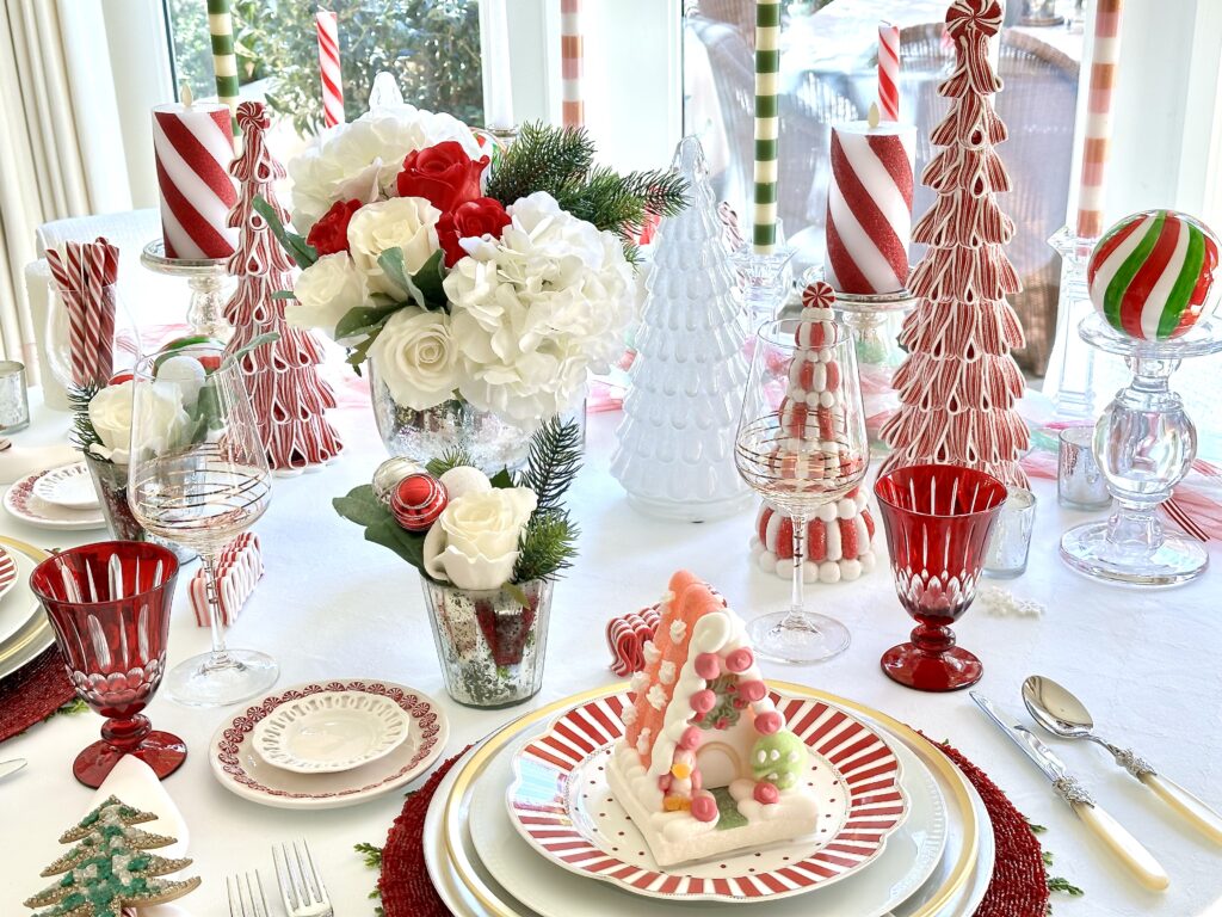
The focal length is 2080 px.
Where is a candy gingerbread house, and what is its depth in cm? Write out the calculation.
Pixel: (708, 740)
Opposite edges: (678, 573), (724, 853)
Size in the image = sqrt((724 - 678)^2 + (853 - 573)^2) = 284 px
Actual size ≈ 15.2 cm
Distance from the camera = focal length * actual size / size in the image = 2080 * 15.2 / 284 = 111.3 cm
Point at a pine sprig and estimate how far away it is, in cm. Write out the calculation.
Pixel: (586, 182)
Opposite edges: (505, 154), (678, 210)
Size in the image = sqrt((678 - 505)^2 + (210 - 154)^2) = 182 px
Actual size ≈ 13.0 cm
Distance from the camera = focal length * actual size / size in the image = 2080 * 13.0 / 182 = 148.6 cm
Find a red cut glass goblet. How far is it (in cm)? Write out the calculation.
Pixel: (115, 645)
Opposite edges: (100, 542), (159, 776)
Size in the image = sqrt((159 - 100)^2 + (776 - 542)^2) = 241 px
Actual size ≈ 14.3 cm
Distance from the camera = focal length * actual size / size in the image = 2080 * 14.3 / 241 = 123.4 cm
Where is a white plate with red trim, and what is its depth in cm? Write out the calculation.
Pixel: (770, 873)
Opposite edges: (510, 807), (906, 811)
Size in the image = sqrt((906 - 510)^2 + (811 - 807)^2) = 396 px
Actual size ≈ 21.6 cm
Distance from the camera = focal length * actual size / size in the image = 2080 * 21.6 / 396 = 113.5 cm
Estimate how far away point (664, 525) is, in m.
1.562
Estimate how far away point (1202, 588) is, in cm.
143.9
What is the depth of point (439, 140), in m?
1.425
